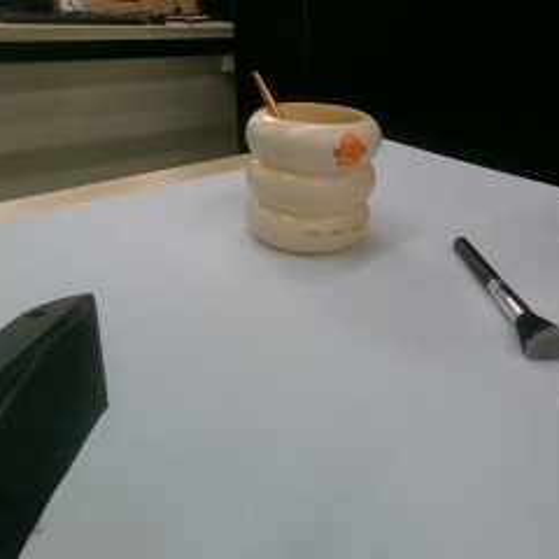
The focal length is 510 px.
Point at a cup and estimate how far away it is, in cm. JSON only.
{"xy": [315, 145], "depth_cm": 34.5}
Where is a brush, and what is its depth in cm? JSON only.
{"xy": [546, 341], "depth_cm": 28.6}
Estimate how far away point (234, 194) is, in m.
0.50
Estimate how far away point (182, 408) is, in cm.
23.9
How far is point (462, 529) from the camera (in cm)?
19.1
